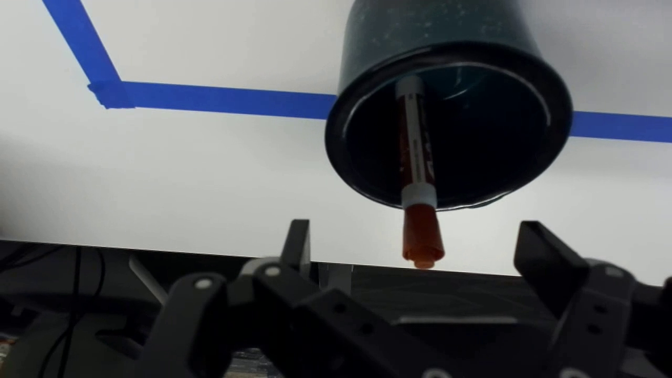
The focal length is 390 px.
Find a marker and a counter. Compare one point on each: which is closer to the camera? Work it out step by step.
Marker: at (417, 153), depth ≈ 18.4 cm
Counter: at (199, 168), depth ≈ 33.9 cm
Depths: 18.4 < 33.9
Closer to the camera: marker
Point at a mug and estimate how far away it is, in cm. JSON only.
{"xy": [441, 26], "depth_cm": 13.9}
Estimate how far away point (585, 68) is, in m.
0.231
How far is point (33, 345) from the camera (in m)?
1.202
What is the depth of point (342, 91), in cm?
15.6
